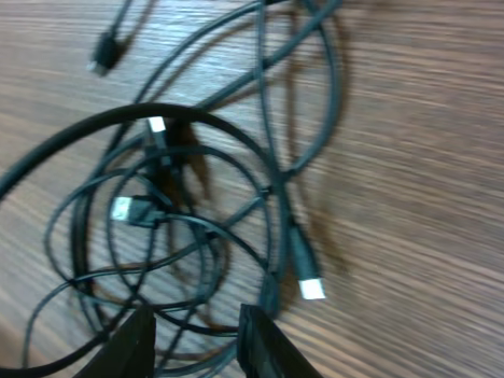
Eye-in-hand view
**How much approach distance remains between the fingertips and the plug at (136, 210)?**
8.0 centimetres

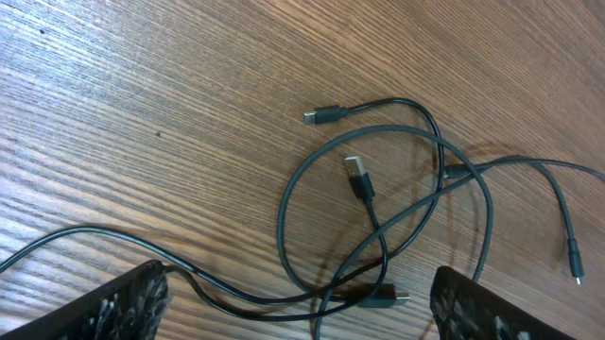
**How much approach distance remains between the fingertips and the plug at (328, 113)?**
11.8 centimetres

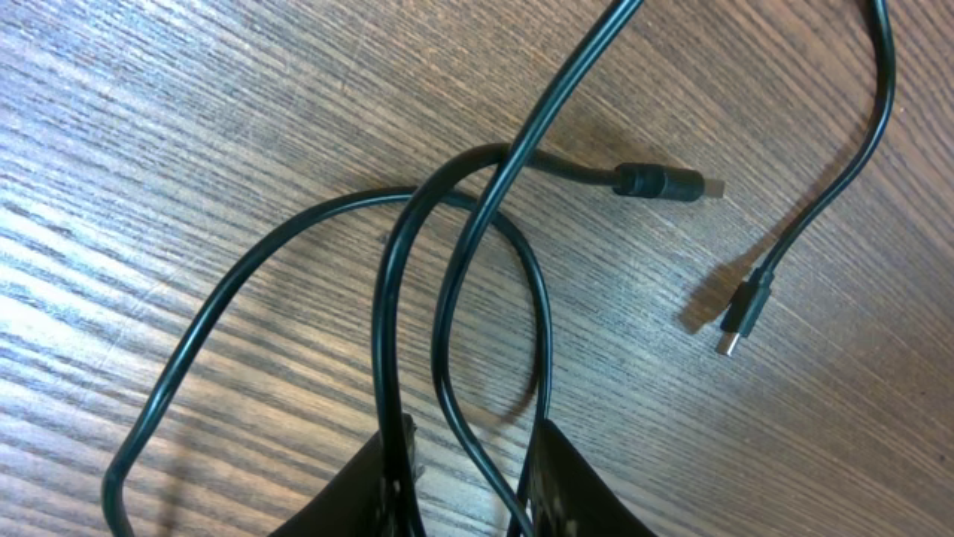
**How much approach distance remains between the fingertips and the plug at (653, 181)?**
4.7 centimetres

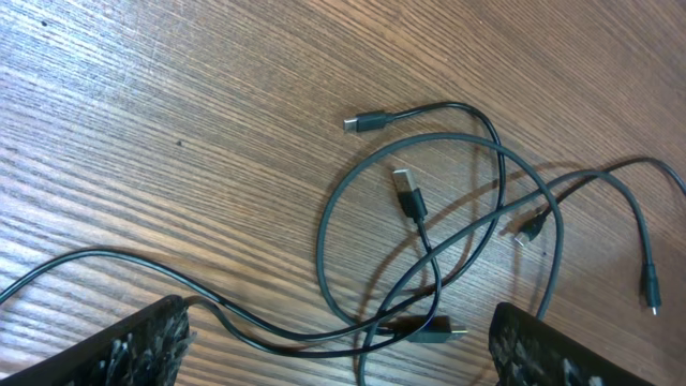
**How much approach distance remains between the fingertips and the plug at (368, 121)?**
11.5 centimetres

